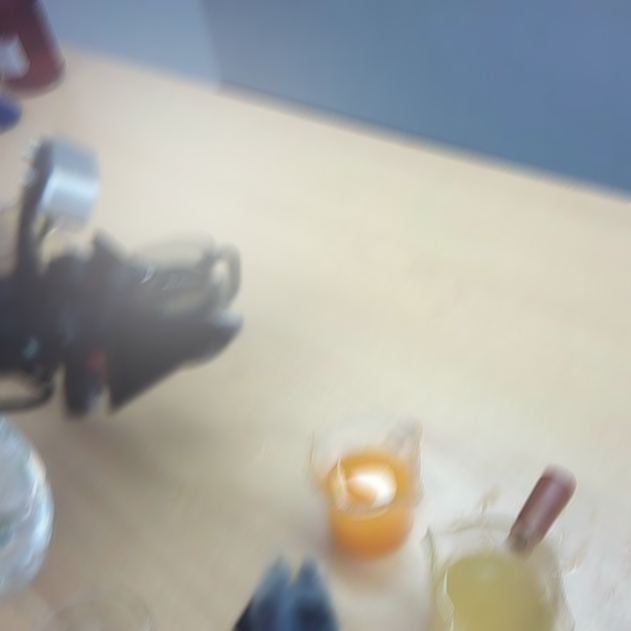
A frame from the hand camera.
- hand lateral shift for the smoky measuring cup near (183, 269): Left by 10.0 cm
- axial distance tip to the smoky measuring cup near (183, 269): 28.0 cm
